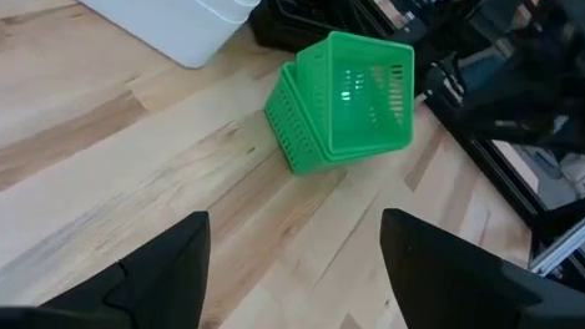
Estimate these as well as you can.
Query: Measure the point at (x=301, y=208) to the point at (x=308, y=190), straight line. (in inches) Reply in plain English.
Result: The real-world distance between the point at (x=301, y=208) and the point at (x=308, y=190) is approximately 1 inch.
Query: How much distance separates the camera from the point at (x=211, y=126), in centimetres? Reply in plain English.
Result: The point at (x=211, y=126) has a depth from the camera of 40 centimetres.
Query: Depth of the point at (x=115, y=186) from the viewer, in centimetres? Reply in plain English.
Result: The z-distance from the camera to the point at (x=115, y=186) is 31 centimetres.
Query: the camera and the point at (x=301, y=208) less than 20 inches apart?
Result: Yes.
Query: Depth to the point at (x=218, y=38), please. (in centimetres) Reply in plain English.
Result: The depth of the point at (x=218, y=38) is 38 centimetres.
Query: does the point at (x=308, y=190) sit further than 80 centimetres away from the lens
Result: No.
